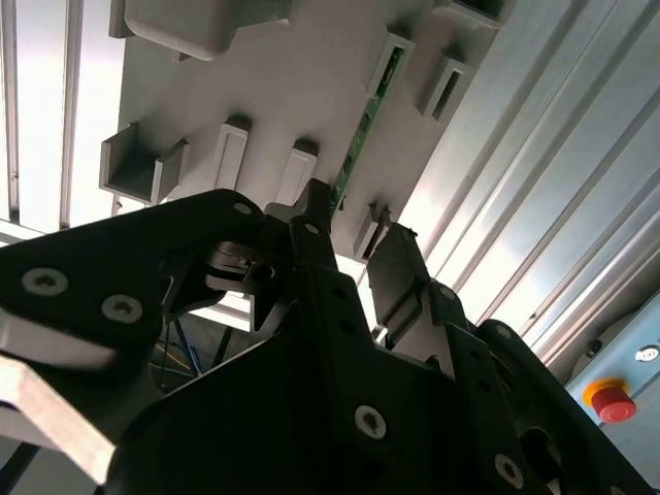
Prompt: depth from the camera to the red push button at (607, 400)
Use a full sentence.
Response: The red push button at (607, 400) appears at a camera distance of 322 mm.

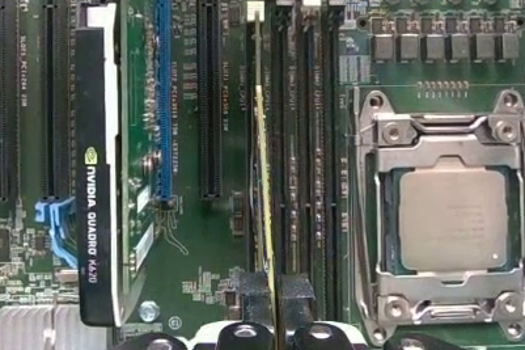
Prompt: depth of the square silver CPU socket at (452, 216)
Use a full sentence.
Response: The square silver CPU socket at (452, 216) appears at a camera distance of 205 mm.

